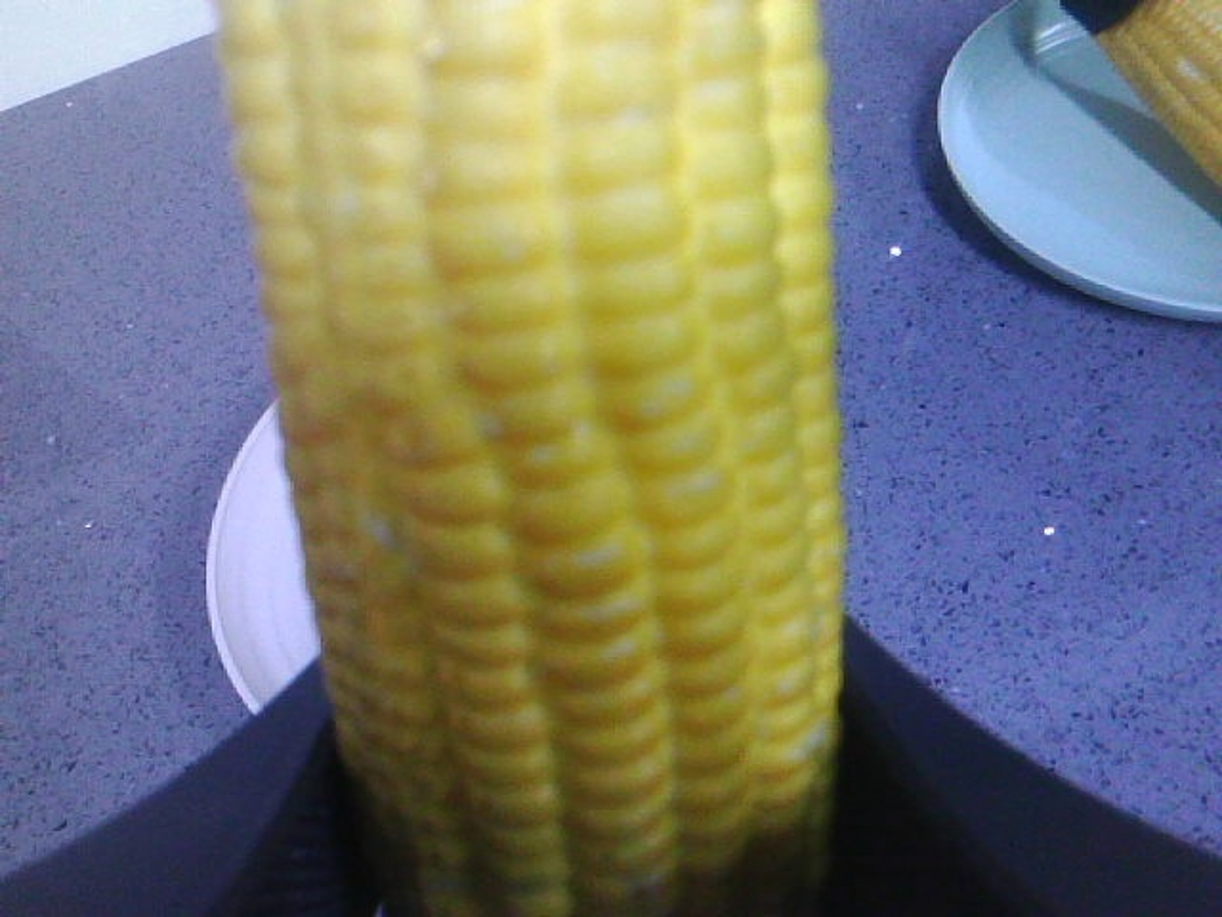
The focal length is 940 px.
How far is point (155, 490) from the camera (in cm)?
36.2
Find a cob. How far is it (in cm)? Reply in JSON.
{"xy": [541, 214], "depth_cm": 6.4}
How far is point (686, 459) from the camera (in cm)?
7.0
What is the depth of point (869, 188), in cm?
40.3
